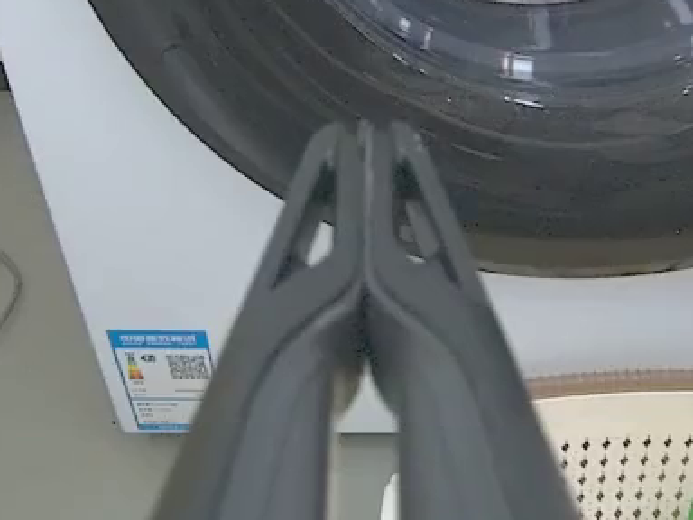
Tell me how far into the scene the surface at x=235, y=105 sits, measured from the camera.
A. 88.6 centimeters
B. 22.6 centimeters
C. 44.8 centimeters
C
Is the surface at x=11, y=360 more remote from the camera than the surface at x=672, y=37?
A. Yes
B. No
A
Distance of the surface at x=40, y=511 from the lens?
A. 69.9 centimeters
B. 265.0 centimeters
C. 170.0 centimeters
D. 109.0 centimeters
A
